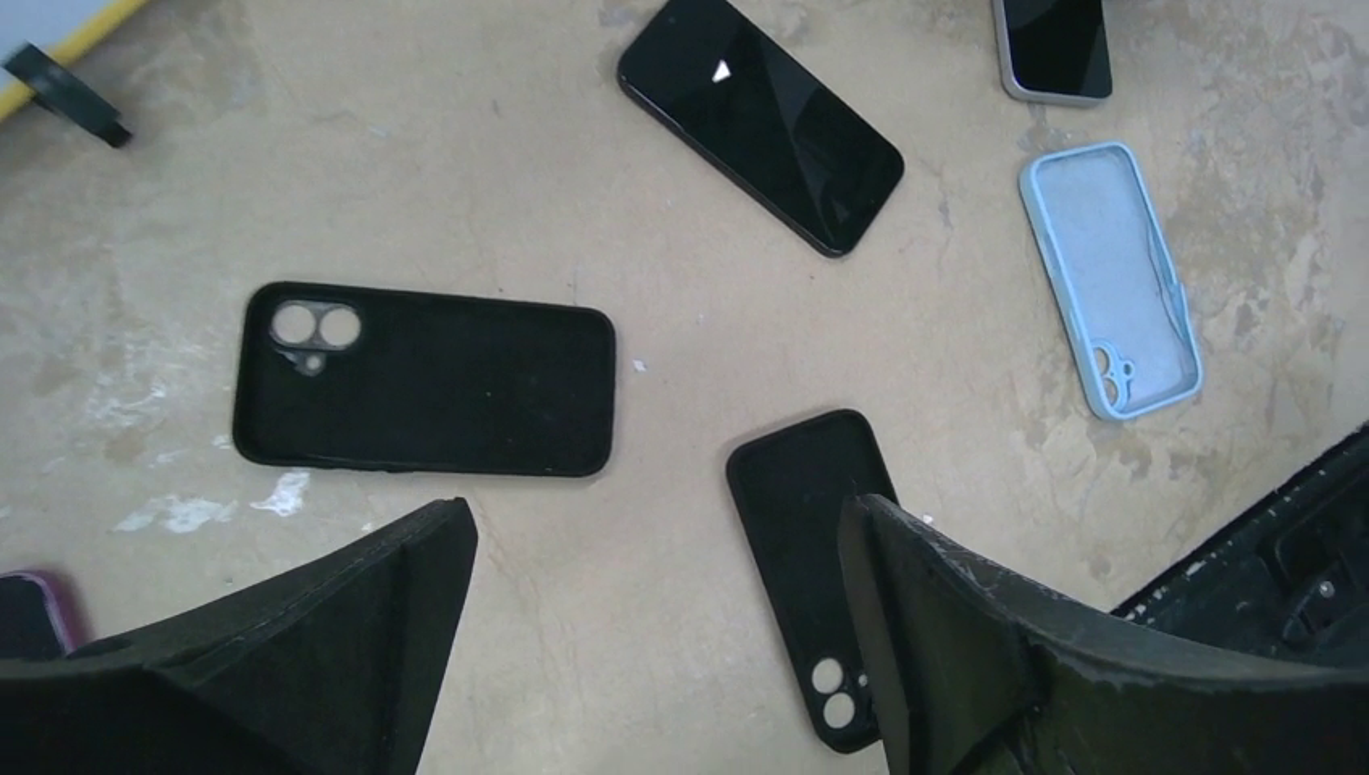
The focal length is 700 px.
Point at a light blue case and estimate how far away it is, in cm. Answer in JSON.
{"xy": [1105, 254], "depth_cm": 39.2}
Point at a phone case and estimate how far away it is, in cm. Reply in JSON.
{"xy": [468, 386], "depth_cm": 29.9}
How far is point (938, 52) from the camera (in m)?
0.382
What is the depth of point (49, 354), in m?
0.267
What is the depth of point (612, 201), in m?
0.328
